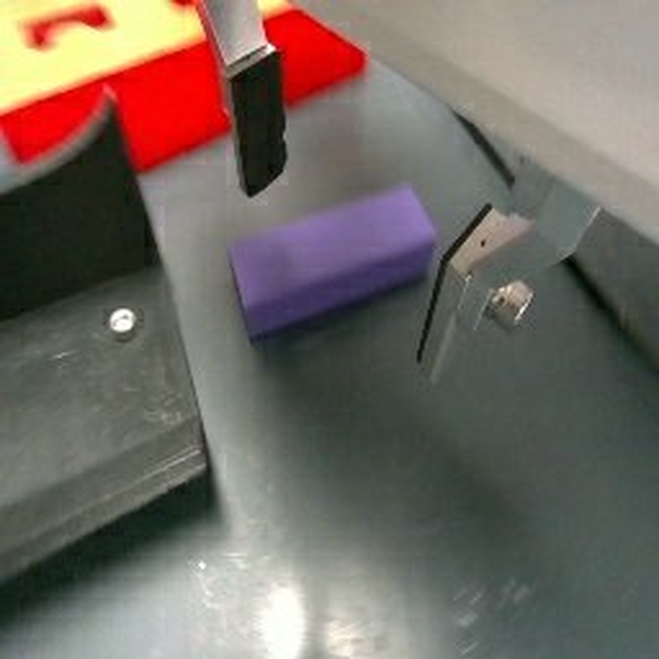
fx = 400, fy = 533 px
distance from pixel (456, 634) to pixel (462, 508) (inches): 1.4
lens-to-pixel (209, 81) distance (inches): 9.2
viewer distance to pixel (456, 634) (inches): 5.7
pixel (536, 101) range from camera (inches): 2.5
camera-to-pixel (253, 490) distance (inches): 6.4
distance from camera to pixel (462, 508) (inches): 6.5
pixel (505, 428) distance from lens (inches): 7.1
